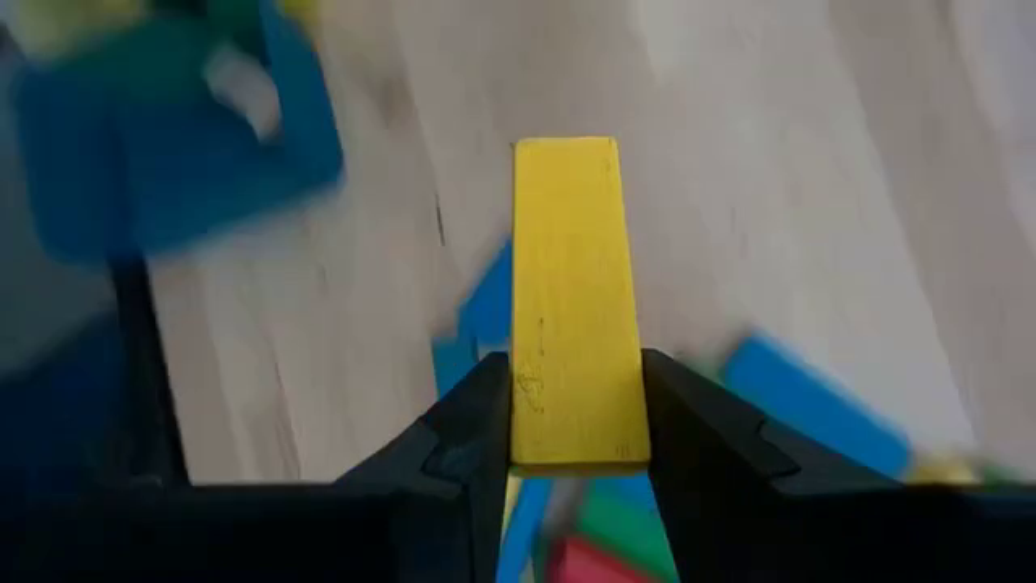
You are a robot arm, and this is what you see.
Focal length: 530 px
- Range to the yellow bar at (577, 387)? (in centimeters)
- I'd estimate 9.4 cm.
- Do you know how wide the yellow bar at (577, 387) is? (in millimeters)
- I'd estimate 23 mm.
